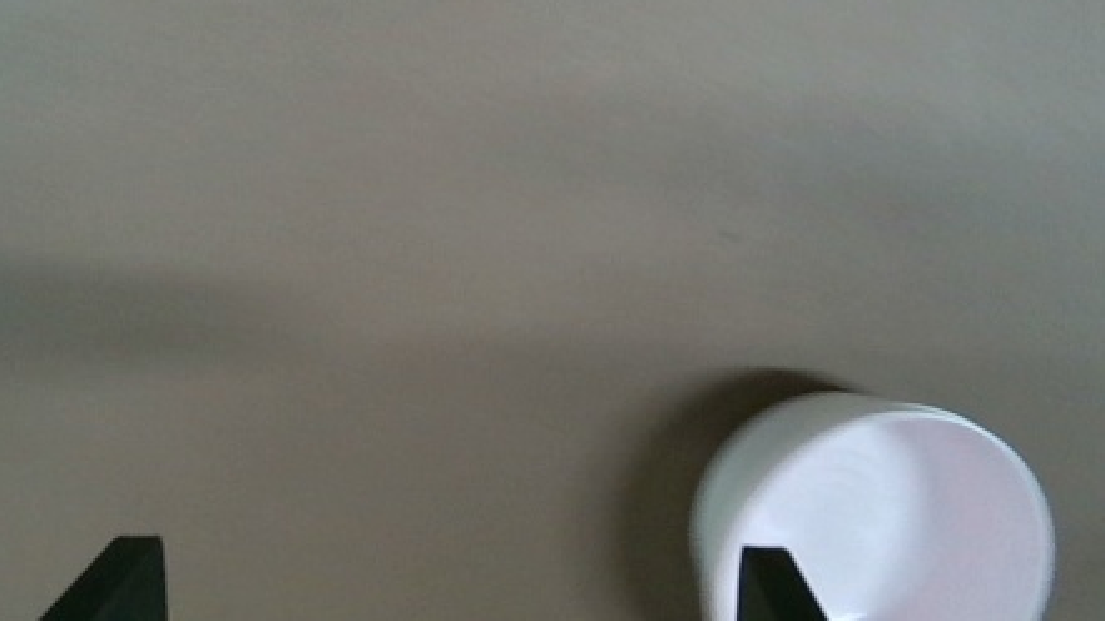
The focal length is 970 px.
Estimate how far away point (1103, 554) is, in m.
0.381
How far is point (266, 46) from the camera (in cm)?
30.0
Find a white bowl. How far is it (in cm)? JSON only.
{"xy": [915, 522], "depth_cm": 35.3}
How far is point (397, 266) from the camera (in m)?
0.318
